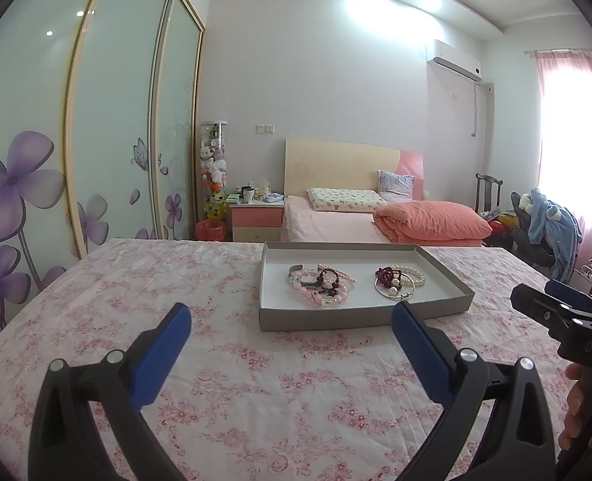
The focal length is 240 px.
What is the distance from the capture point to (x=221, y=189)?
2.129 meters

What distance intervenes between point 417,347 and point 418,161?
270.8 cm

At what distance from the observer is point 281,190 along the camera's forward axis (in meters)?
2.353

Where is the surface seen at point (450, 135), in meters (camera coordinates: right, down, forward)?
(1.844, -1.243, 2.281)

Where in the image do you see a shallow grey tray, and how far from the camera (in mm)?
[357,320], 285 mm

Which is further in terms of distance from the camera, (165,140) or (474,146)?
(474,146)

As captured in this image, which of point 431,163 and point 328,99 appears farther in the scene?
point 431,163

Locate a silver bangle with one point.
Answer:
(397, 280)

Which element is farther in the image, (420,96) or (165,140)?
(420,96)

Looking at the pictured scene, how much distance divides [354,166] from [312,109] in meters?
0.692

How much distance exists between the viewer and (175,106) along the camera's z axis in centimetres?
152.9

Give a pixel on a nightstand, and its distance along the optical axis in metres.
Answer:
[256, 217], 2.062 metres

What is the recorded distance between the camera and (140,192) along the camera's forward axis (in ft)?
4.063

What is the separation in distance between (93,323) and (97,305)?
0.044 metres

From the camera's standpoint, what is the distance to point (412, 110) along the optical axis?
2.156 metres

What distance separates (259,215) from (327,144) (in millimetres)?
939

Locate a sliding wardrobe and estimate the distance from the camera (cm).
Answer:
[107, 138], 82.5 cm

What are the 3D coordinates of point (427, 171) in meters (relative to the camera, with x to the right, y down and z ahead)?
(1.508, -0.779, 2.420)

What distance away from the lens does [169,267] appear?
405mm

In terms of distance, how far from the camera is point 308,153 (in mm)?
2188

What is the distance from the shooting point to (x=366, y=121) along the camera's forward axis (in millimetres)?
2178

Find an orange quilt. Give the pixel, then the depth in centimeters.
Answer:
(432, 221), 123.5 centimeters
